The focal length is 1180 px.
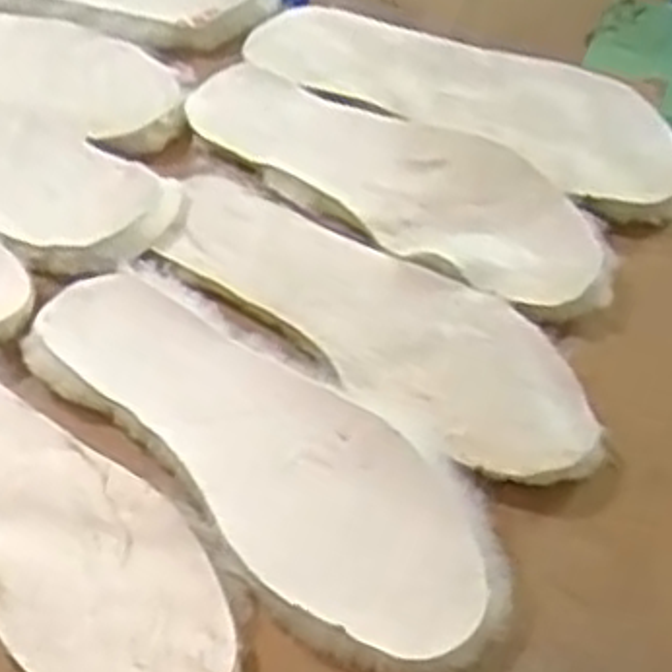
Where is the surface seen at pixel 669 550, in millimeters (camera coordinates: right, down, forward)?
(154, 99, 542)

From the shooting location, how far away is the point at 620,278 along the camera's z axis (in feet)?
2.075

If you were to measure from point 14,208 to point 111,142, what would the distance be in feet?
0.238

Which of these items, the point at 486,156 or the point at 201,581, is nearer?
the point at 201,581

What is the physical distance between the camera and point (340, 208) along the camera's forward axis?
0.674 m

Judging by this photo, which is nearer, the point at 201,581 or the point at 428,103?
the point at 201,581

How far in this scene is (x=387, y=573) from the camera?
50.5 centimetres

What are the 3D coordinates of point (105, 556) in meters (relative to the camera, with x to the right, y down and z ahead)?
(-0.105, 0.100, 0.524)

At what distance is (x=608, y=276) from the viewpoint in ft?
2.047

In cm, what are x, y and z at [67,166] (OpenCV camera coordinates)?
(-15.6, -9.7, 69.8)

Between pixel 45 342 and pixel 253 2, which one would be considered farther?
pixel 253 2

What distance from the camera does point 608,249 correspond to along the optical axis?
0.634 metres

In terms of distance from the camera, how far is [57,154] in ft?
2.310

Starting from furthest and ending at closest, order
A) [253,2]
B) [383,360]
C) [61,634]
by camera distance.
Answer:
[253,2]
[383,360]
[61,634]

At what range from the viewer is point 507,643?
0.503m

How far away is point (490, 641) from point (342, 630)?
65 mm

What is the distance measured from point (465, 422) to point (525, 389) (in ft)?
0.115

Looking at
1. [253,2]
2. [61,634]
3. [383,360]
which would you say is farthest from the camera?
[253,2]

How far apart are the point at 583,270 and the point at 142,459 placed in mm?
245

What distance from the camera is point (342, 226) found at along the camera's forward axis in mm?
665

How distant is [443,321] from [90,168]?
0.769ft

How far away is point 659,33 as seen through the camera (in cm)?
80.7

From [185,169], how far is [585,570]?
0.326 metres
